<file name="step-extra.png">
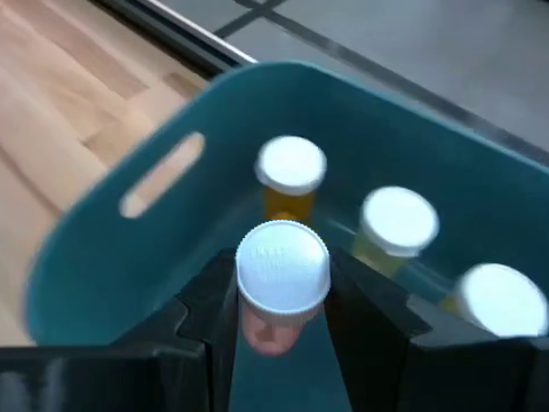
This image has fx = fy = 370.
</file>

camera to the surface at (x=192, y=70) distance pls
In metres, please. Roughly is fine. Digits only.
0.27
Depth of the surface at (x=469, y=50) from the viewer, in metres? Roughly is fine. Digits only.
1.52
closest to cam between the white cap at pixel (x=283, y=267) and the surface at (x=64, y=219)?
white cap at pixel (x=283, y=267)
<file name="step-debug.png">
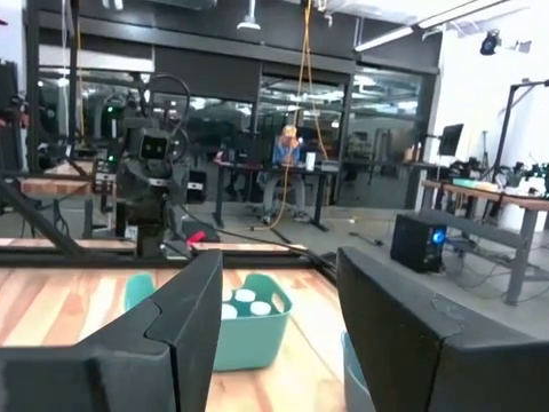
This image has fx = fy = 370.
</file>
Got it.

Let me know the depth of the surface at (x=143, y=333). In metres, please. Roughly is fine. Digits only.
0.06
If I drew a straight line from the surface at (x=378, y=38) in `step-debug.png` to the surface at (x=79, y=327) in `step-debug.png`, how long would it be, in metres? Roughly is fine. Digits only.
4.97
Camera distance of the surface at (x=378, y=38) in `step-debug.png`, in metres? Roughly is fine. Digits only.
4.65
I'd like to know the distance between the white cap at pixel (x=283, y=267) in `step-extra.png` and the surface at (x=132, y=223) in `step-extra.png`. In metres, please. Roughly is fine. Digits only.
0.08
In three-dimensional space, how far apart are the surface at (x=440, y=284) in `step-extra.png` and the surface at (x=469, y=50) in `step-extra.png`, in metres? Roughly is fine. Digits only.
1.65
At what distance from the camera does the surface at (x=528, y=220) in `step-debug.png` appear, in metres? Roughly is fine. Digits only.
2.79
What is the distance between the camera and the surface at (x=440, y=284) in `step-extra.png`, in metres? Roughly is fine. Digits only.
0.19
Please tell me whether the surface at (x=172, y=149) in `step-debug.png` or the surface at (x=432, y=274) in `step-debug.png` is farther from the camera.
surface at (x=432, y=274) in `step-debug.png`
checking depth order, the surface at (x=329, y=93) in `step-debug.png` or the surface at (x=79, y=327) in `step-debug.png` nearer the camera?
surface at (x=79, y=327) in `step-debug.png`
